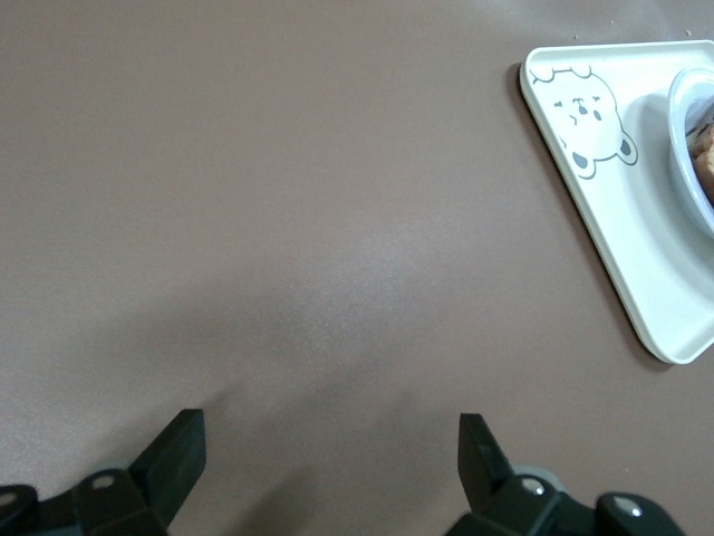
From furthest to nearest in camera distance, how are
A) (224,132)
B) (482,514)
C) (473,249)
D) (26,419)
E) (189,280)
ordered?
(473,249), (224,132), (189,280), (26,419), (482,514)

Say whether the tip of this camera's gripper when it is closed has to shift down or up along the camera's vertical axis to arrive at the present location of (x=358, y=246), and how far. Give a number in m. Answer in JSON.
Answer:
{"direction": "up", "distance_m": 0.077}

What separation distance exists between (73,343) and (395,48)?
0.26m

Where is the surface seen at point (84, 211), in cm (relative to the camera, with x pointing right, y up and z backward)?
(-11.9, 2.6, -18.5)

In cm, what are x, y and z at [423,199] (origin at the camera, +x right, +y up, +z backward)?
(3.9, 4.5, -26.6)

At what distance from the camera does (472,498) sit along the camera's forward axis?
0.13 metres

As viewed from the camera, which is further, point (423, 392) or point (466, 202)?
point (466, 202)

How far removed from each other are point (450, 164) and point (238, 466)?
0.21 m

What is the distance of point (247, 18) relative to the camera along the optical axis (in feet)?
0.81

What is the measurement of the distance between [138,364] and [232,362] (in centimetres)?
3.8

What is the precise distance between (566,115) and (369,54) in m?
0.18

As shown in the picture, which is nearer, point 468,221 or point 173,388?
point 173,388

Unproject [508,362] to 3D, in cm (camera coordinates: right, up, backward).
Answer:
(8.8, -5.3, -25.8)

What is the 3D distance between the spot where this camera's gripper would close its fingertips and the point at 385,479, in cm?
6.1

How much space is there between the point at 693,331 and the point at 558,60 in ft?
0.81

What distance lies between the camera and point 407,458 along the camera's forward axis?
215 millimetres

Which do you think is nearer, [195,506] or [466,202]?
[195,506]

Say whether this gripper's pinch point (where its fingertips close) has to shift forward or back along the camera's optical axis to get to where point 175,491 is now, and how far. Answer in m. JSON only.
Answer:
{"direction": "back", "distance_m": 0.036}

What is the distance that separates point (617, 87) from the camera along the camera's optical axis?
15.72 inches

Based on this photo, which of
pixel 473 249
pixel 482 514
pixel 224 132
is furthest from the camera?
pixel 473 249

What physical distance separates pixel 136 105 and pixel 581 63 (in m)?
0.37

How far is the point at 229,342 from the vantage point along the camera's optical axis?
0.639 feet

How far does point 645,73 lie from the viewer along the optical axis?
0.43 meters

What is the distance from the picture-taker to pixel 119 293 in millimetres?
182

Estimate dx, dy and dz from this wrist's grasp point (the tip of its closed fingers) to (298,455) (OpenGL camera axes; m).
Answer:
(-0.018, -0.020, -0.030)

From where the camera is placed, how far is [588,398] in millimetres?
278

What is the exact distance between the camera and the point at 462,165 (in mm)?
288
